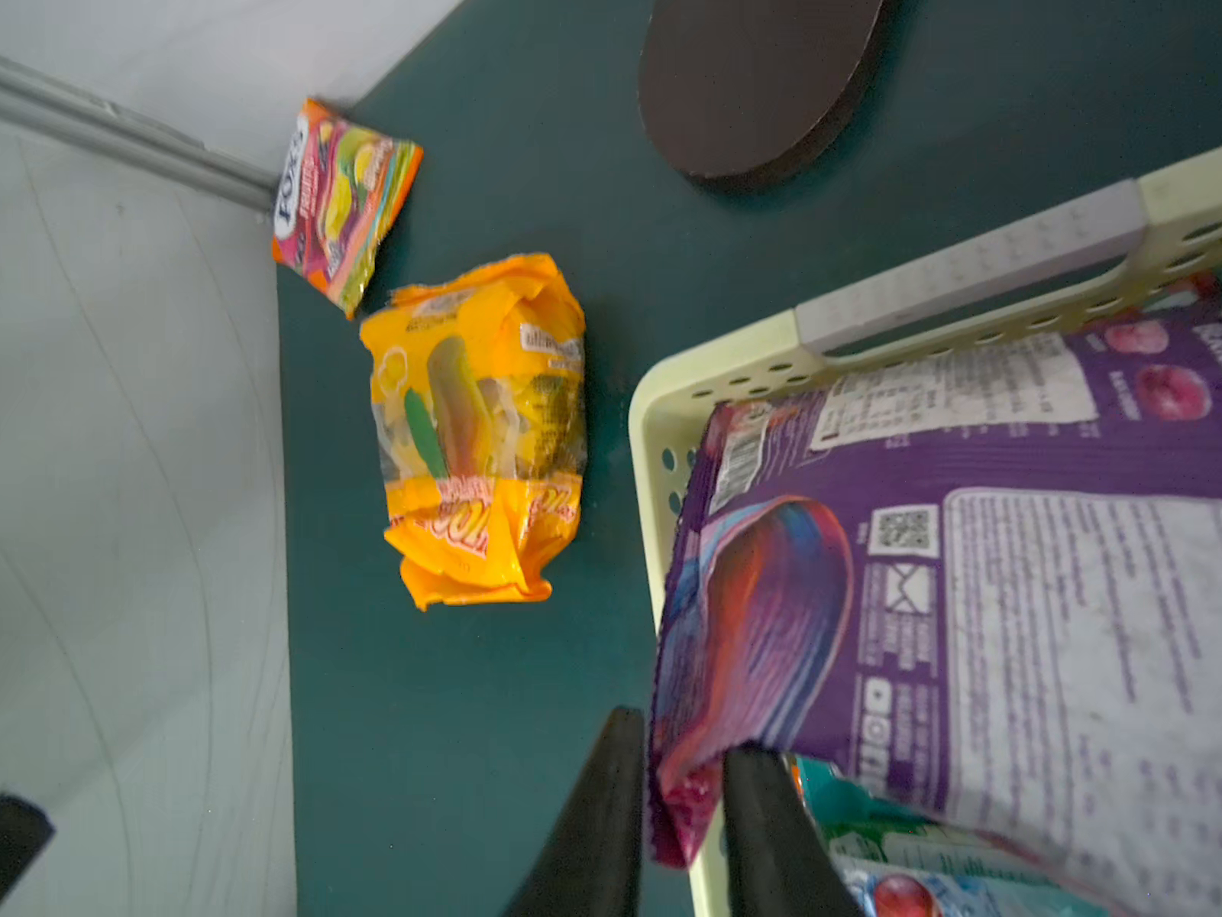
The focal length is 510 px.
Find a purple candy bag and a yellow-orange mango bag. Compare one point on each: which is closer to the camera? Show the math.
Purple candy bag: at (1030, 584), depth ~ 9.6 cm
Yellow-orange mango bag: at (475, 348), depth ~ 26.5 cm
Comparison: 9.6 < 26.5
Closer: purple candy bag
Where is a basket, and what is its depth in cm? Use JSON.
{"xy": [1172, 227], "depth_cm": 11.4}
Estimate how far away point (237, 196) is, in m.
0.515
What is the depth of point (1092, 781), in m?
0.077
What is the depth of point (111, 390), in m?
0.428
